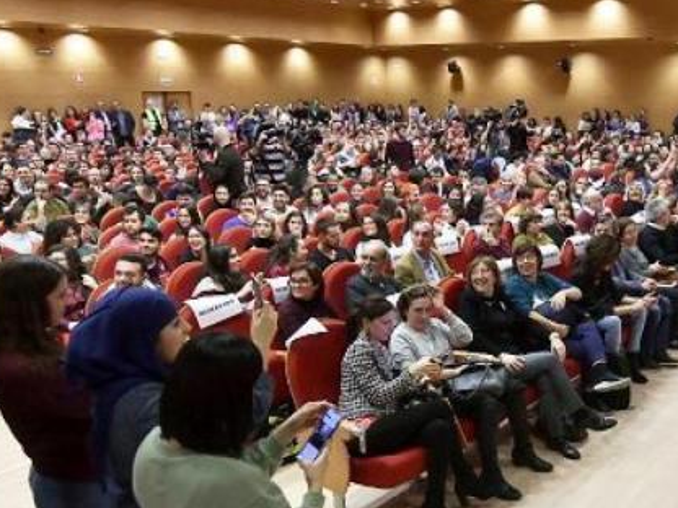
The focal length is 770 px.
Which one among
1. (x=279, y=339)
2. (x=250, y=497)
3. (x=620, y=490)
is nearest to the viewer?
(x=250, y=497)

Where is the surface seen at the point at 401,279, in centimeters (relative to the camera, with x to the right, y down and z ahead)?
(46, 18, 544)

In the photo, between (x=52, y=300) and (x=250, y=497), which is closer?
(x=250, y=497)

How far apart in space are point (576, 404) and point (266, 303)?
1.98 meters

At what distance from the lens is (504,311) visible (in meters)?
4.54

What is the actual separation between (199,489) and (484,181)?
33.5ft

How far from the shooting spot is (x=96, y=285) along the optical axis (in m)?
5.82

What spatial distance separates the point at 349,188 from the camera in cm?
1027

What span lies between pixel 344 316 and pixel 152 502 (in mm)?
3057

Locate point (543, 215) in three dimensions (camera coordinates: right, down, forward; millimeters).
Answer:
(1776, -339, 6512)

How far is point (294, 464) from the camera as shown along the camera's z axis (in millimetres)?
4435

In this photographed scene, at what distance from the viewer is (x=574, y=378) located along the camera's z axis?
4732mm

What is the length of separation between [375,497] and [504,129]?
587 inches

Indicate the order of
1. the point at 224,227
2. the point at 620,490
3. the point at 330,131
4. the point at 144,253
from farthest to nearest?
the point at 330,131 > the point at 224,227 > the point at 144,253 > the point at 620,490

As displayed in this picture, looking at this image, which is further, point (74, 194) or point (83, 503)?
point (74, 194)

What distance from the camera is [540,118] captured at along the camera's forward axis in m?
26.3

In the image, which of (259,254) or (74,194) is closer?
(259,254)

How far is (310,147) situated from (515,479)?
1334 cm

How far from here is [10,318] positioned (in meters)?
2.41

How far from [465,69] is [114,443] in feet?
90.9

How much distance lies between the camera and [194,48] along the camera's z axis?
2651 centimetres

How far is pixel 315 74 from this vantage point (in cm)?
2959

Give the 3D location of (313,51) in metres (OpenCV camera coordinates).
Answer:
(-0.66, -7.31, 29.49)
